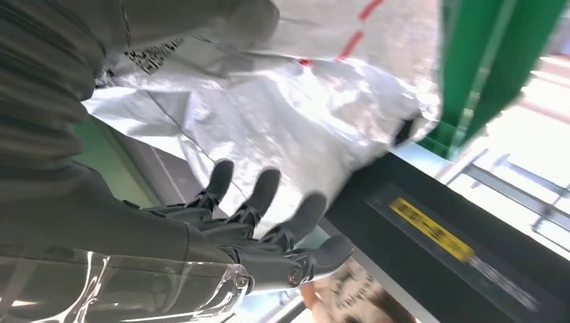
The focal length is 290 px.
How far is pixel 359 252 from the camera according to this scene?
0.331 m

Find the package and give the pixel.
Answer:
(289, 101)
